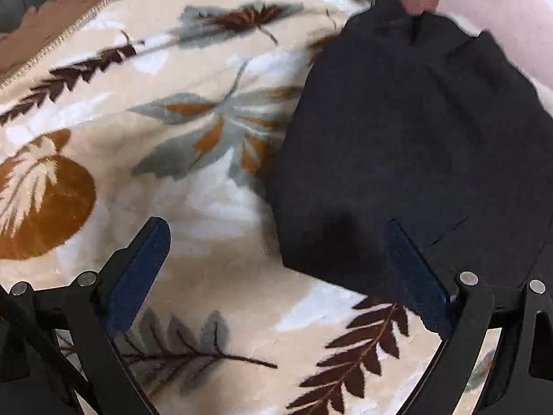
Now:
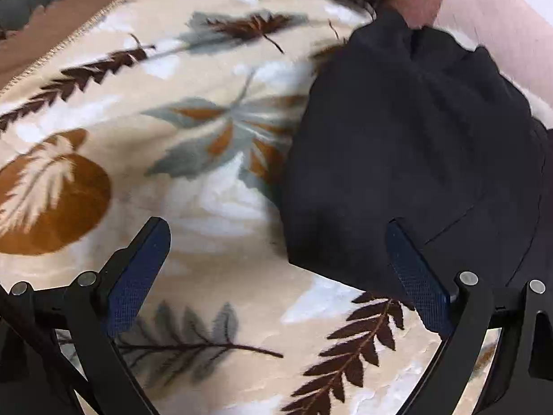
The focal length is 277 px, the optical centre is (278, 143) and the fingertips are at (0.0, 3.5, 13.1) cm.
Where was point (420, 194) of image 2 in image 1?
[424, 192]
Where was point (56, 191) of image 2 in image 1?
[40, 194]
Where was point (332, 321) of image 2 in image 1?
[331, 329]
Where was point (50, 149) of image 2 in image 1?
[35, 151]
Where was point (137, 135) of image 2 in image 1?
[122, 133]
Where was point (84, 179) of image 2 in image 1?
[68, 180]
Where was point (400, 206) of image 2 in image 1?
[400, 203]
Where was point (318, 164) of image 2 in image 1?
[310, 159]
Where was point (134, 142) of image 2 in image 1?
[120, 141]
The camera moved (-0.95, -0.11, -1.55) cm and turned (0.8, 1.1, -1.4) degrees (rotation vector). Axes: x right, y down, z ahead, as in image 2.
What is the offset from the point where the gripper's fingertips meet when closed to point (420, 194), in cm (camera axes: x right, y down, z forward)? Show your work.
Same point in image 1: (424, 192)
Lens distortion: too large to triangulate
Depth ≈ 15.7 cm
Right of the camera ≈ 9.0 cm
Down from the camera ≈ 3.3 cm
Offset = (right, down, depth) - fingertips = (9.0, 3.3, 15.7) - (0.0, 3.5, 13.1) = (9.0, -0.2, 2.6) cm
Between the fingers? no
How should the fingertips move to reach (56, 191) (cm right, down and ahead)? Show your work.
Same point in image 1: (40, 194)
Lens distortion: too large to triangulate
Depth ≈ 14.5 cm
Right of the camera ≈ -15.5 cm
Down from the camera ≈ 3.4 cm
Offset = (right, down, depth) - fingertips = (-15.5, 3.4, 14.5) - (0.0, 3.5, 13.1) = (-15.5, -0.1, 1.4) cm
Between the fingers? no
